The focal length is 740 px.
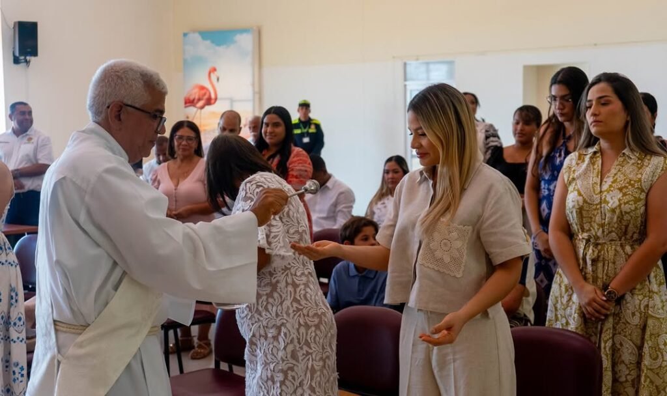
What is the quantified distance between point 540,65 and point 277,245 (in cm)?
701

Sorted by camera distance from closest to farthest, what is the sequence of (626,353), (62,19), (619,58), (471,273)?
(471,273) < (626,353) < (619,58) < (62,19)

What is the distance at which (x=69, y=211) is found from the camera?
1723 millimetres

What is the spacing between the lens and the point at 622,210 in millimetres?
2543

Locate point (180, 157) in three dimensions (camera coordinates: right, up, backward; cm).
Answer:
(-102, 27, -494)

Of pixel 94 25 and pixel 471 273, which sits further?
pixel 94 25

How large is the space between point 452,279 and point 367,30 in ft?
25.7

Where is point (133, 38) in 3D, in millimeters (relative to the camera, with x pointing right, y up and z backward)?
(-2813, 2237, -10375)

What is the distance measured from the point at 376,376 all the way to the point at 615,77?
138 centimetres

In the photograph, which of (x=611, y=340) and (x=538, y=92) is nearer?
(x=611, y=340)

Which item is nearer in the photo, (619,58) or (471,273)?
(471,273)

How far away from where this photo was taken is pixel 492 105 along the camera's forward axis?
8711mm

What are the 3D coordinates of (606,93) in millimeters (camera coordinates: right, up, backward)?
(962, 368, -2600)

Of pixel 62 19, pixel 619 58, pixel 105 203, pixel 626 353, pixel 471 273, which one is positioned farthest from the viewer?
pixel 62 19

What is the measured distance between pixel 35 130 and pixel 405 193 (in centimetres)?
637

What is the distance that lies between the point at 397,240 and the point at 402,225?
5cm

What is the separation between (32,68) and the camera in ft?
29.9

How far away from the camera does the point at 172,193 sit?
4.77 meters

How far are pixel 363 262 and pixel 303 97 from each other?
7955 mm

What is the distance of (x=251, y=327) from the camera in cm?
232

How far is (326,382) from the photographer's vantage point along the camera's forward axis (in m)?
2.35

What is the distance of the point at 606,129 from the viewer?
2592 mm

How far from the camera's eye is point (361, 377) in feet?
9.06
